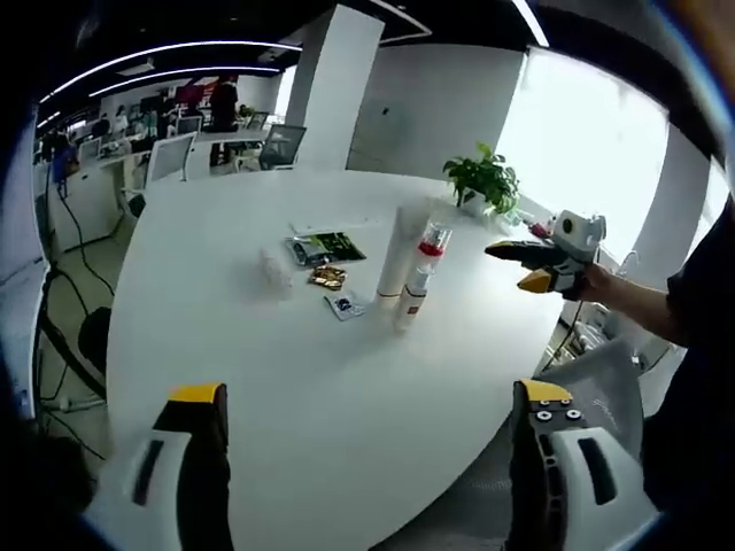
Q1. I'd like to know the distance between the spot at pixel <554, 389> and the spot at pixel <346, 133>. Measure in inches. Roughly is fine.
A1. About 128 inches

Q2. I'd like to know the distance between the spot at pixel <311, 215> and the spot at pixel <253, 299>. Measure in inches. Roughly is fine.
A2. About 14 inches

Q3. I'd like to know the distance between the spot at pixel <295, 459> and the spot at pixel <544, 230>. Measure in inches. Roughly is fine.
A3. About 65 inches

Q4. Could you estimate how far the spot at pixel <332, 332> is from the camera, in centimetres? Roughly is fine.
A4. About 36 centimetres

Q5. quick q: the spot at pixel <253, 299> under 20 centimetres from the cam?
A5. Nope

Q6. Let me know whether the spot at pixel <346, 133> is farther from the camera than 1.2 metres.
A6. Yep

